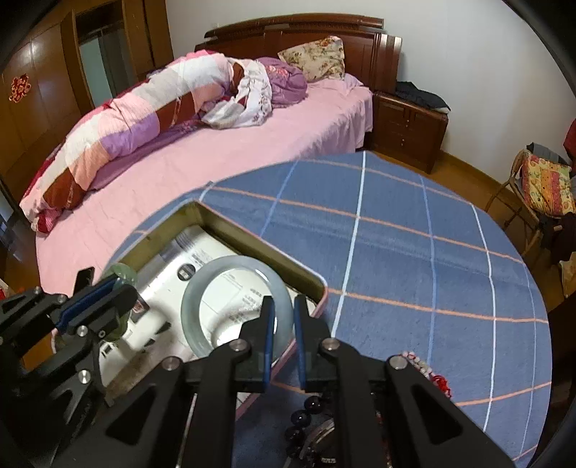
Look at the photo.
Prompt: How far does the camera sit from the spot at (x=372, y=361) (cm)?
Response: Approx. 7.2 cm.

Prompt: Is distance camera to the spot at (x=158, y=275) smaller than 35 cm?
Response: Yes.

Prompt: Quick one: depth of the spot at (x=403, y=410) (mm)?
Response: Approx. 44 mm.

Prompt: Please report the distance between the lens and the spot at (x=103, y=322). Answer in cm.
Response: Approx. 8.9 cm.

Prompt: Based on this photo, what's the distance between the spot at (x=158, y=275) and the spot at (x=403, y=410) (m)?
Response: Approx. 0.211 m.

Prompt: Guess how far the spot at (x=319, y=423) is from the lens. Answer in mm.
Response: Approx. 116 mm.

